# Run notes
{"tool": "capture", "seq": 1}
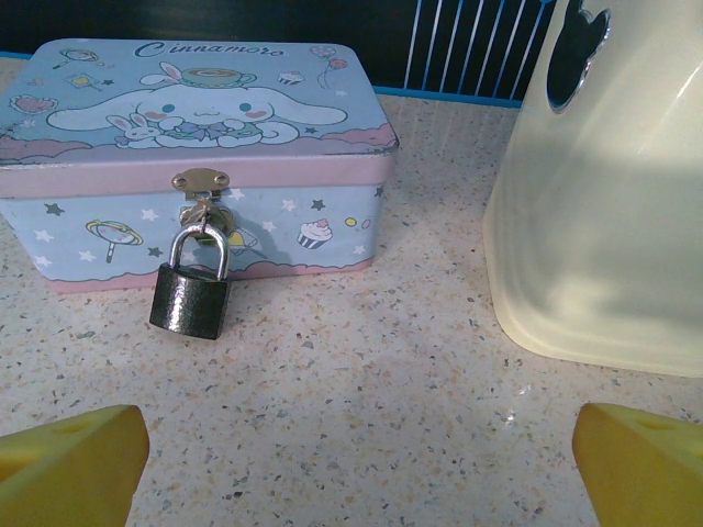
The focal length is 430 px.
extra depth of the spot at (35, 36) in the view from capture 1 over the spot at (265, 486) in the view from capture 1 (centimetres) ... 25.1
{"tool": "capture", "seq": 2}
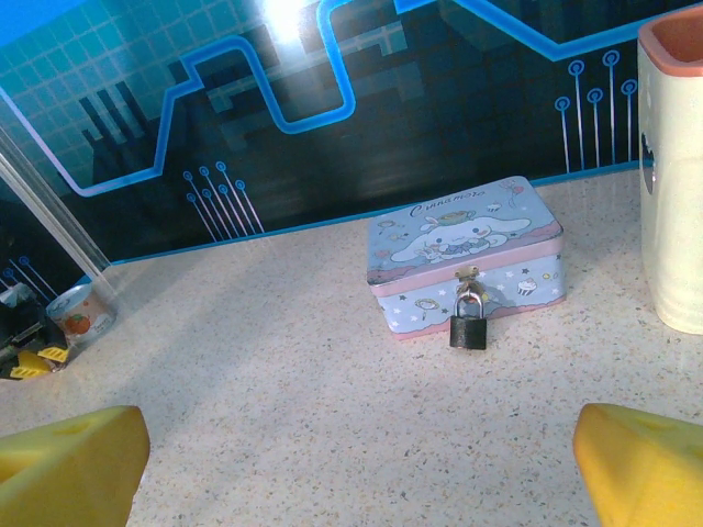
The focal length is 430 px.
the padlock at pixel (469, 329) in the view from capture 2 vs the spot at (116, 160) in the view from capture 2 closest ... padlock at pixel (469, 329) in the view from capture 2
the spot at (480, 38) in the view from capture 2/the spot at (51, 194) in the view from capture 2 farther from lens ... spot at (51, 194) in the view from capture 2
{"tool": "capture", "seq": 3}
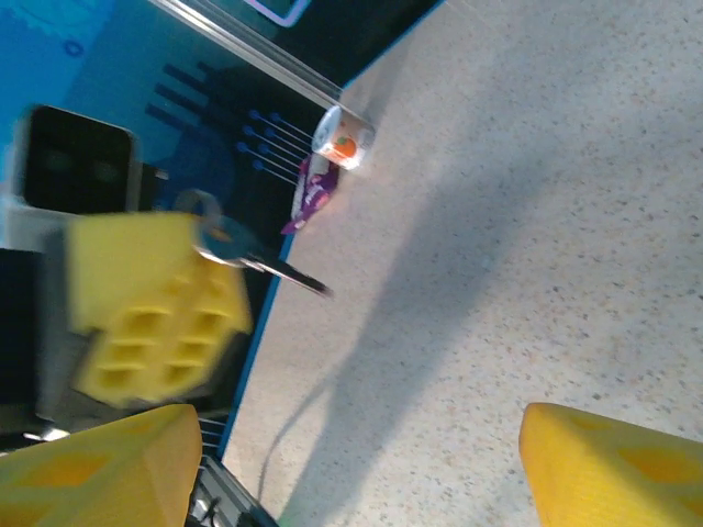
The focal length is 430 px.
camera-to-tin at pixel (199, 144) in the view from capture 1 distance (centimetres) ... 17.7
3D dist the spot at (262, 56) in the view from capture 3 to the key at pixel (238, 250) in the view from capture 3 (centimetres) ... 81.8
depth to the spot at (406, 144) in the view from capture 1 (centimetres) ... 33.8
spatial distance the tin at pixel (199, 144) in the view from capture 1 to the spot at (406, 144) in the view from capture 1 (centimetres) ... 19.8
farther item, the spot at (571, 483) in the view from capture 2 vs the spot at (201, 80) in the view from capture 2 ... spot at (201, 80) in the view from capture 2
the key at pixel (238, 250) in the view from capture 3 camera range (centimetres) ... 11.6
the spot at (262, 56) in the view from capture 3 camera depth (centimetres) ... 81.6
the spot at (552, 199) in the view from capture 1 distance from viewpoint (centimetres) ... 17.1
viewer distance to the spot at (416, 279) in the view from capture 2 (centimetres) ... 38.1
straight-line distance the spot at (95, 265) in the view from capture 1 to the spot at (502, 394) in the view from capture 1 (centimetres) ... 19.7
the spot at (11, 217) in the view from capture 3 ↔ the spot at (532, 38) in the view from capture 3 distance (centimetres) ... 43.1
